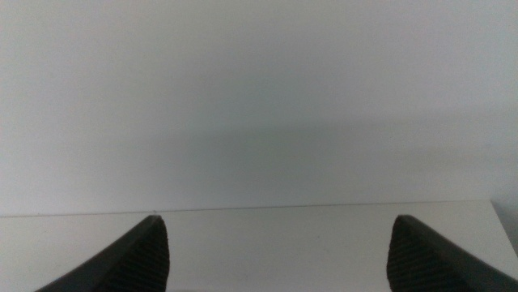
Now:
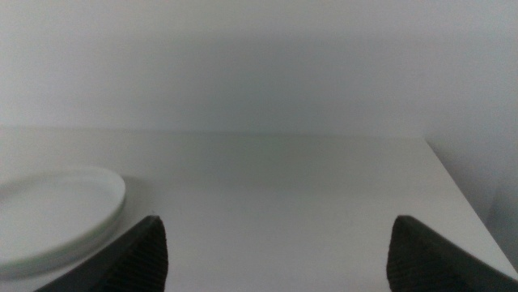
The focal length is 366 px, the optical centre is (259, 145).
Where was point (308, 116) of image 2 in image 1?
[364, 191]
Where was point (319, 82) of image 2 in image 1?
[372, 163]
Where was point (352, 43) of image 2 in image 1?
[406, 127]
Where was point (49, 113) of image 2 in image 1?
[112, 207]
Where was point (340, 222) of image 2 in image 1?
out of view
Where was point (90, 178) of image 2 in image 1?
out of view
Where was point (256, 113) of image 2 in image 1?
[308, 192]
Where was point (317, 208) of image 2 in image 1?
out of view
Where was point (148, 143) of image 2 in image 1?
[209, 239]
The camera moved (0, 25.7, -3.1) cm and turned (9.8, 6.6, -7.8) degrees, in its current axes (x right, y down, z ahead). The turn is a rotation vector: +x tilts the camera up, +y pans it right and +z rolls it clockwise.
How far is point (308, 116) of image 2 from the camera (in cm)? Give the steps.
Same point in image 1: (364, 191)
Lens distortion: small
Corrected for the turn = (364, 191) rotated by (-9.8, -6.6, 7.8) degrees = (311, 266)
Parallax in y = 266 − 116 = 150 px
Pixels from centre = 266 − 145 = 121 px
Depth = (focal length × move down − pixels from centre × move ahead) ÷ parallax = (366 × 25.7 − 121 × (-3.1)) ÷ 150 = (9406.2 − (-375.1)) ÷ 150 = 9781.3 ÷ 150 = 65.2 cm
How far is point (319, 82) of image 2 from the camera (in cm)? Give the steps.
Same point in image 1: (372, 163)
Lens distortion: small
Corrected for the turn = (372, 163) rotated by (-9.8, -6.6, 7.8) degrees = (322, 238)
Parallax in y = 238 − 82 = 156 px
Pixels from centre = 238 − 145 = 93 px
Depth = (focal length × move down − pixels from centre × move ahead) ÷ parallax = (366 × 25.7 − 93 × (-3.1)) ÷ 156 = (9406.2 − (-288.3)) ÷ 156 = 9694.5 ÷ 156 = 62.1 cm
